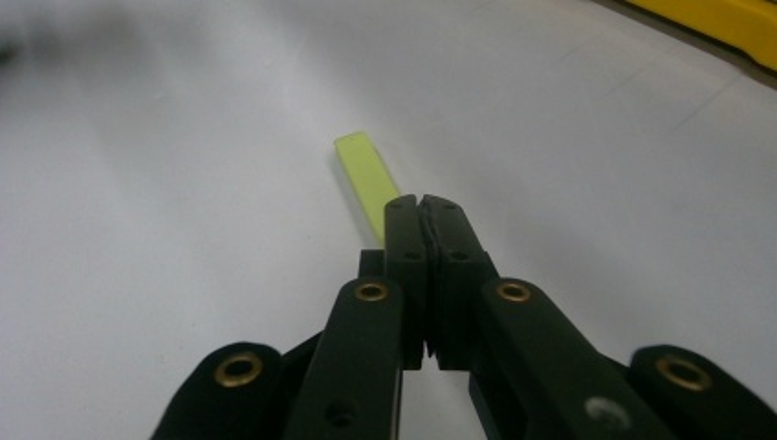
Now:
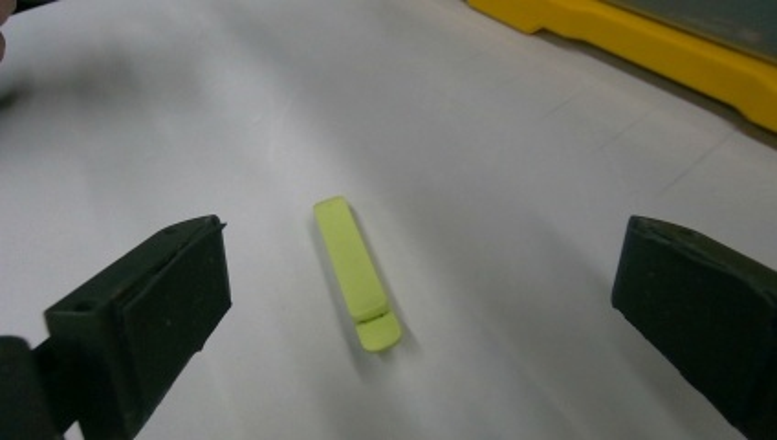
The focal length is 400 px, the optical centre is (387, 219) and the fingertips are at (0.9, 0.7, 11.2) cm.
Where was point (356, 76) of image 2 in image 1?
[366, 22]
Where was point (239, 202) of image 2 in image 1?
[254, 142]
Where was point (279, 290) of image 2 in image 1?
[303, 221]
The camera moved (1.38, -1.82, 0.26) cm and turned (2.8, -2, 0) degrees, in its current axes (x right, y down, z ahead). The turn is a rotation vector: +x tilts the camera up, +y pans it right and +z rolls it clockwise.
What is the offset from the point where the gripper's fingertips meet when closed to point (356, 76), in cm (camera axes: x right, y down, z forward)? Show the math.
Match in image 1: (366, 22)
Lens distortion: small
Without the rotation = (366, 22) rotated by (-2.8, 2, 0) degrees = (380, 46)
Shift in y = 46 − 76 = -30 px
Pixels from centre = 46 − 219 = -173 px
Depth = (focal length × move down − pixels from centre × move ahead) / shift = (400 × (-1.82) − (-173) × 0.26) / (-30) = (-728 − (-44.98)) / (-30) = -683.02 / (-30) = 22.8 cm
Right of the camera = (x − centre x) × depth / focal length = (356 − 387) × 22.8 / 400 = -1.8 cm
Down from the camera = (y − centre y) × depth / focal length = (76 − 219) × 22.8 / 400 = -8.2 cm
From the fingertips = (right, down, depth) − fingertips = (-1.8, -8.2, 22.8) − (0.9, 0.7, 11.2) = (-2.7, -8.9, 11.6) cm
Between the fingers? no
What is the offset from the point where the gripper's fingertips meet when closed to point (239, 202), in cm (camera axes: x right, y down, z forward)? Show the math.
Match in image 1: (254, 142)
Lens distortion: small
Without the rotation = (254, 142) rotated by (-2.8, 2, 0) degrees = (270, 163)
Shift in y = 163 − 202 = -39 px
Pixels from centre = 163 − 219 = -56 px
Depth = (focal length × move down − pixels from centre × move ahead) / shift = (400 × (-1.82) − (-56) × 0.26) / (-39) = (-728 − (-14.56)) / (-39) = -713.44 / (-39) = 18.3 cm
Right of the camera = (x − centre x) × depth / focal length = (239 − 387) × 18.3 / 400 = -6.8 cm
Down from the camera = (y − centre y) × depth / focal length = (202 − 219) × 18.3 / 400 = -0.8 cm
From the fingertips = (right, down, depth) − fingertips = (-6.8, -0.8, 18.3) − (0.9, 0.7, 11.2) = (-7.7, -1.5, 7.1) cm
Between the fingers? no
